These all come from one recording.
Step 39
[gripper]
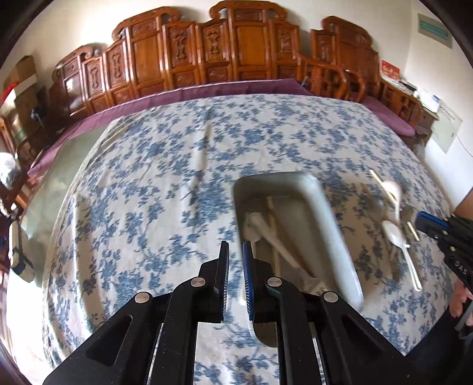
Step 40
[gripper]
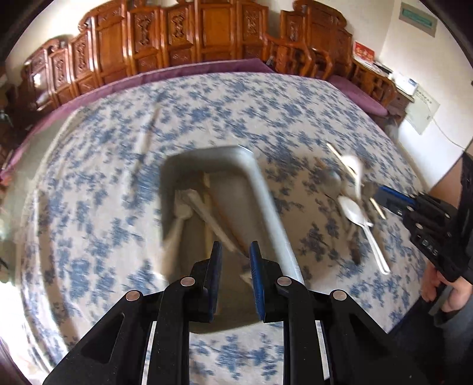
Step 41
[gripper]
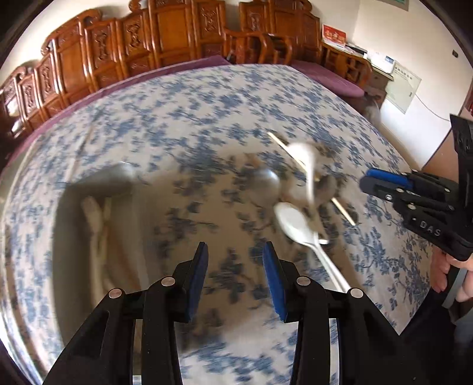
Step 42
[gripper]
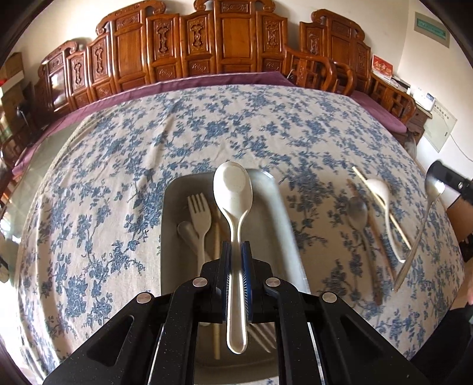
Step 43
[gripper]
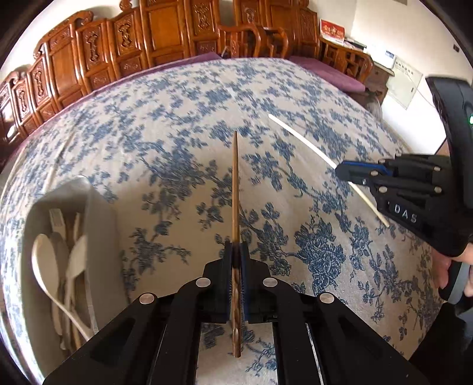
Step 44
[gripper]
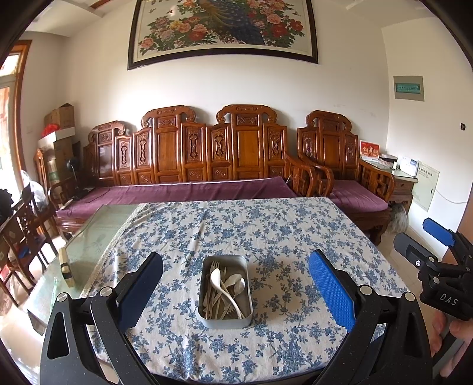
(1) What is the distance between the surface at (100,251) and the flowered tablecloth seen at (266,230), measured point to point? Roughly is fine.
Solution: Going straight from the surface at (100,251) to the flowered tablecloth seen at (266,230) covers 68 cm.
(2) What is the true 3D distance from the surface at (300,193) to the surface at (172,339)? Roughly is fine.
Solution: distance from the surface at (300,193) to the surface at (172,339) is roughly 115 cm
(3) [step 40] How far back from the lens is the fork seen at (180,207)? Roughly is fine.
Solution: The z-distance from the camera to the fork seen at (180,207) is 24 cm.
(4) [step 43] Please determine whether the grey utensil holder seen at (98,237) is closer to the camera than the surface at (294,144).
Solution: Yes.
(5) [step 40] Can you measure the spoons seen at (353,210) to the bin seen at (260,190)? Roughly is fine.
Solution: The distance of the spoons seen at (353,210) from the bin seen at (260,190) is about 16 cm.
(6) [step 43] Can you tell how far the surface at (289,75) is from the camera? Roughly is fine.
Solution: The range from the camera to the surface at (289,75) is 39 cm.
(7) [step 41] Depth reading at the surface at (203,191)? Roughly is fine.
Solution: In camera coordinates, the surface at (203,191) has a depth of 22 cm.
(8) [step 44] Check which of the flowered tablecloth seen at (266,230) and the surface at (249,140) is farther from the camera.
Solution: Checking the flowered tablecloth seen at (266,230) against the surface at (249,140), the farther from the camera turns out to be the surface at (249,140).
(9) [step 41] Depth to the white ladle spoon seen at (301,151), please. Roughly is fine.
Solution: The white ladle spoon seen at (301,151) is at a depth of 24 cm.
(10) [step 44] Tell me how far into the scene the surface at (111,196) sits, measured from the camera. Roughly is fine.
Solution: The range from the camera to the surface at (111,196) is 128 cm.
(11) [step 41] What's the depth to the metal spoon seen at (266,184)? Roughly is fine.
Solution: The camera is separated from the metal spoon seen at (266,184) by 23 cm.
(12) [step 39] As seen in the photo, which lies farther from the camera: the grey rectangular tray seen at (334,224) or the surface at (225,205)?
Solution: Depth comparison of the grey rectangular tray seen at (334,224) and the surface at (225,205): the farther is the surface at (225,205).
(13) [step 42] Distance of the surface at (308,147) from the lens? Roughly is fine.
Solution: The surface at (308,147) appears at a camera distance of 33 cm.
